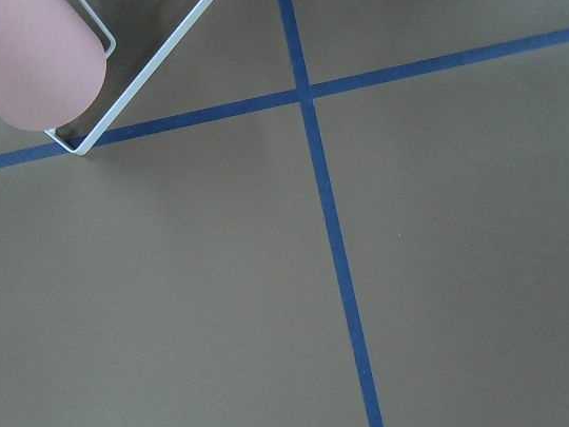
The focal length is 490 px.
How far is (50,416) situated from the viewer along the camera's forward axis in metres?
0.36

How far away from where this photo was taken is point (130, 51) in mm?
363

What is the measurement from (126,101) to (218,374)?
0.21 meters

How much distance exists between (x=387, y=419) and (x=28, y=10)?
34.4cm

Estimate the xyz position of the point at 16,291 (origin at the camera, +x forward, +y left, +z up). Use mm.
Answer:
(361, 201, -59)

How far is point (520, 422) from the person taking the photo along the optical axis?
355 millimetres

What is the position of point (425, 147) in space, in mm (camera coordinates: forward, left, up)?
(360, -102, 48)

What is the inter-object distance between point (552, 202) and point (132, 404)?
0.34 metres

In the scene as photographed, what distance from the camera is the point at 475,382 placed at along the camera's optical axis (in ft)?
1.17

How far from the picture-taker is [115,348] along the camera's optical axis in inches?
14.14

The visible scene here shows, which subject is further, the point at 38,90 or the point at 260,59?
the point at 260,59

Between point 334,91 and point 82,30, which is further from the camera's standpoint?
point 334,91

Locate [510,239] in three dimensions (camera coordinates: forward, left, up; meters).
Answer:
(0.358, -0.163, -0.019)

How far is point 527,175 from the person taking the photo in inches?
14.12

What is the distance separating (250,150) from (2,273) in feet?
0.68

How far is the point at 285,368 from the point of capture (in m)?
0.36

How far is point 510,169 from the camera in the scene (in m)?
0.36

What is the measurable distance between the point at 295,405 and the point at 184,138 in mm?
213

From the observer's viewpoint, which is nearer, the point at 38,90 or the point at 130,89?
the point at 38,90

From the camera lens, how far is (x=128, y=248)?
0.36 meters
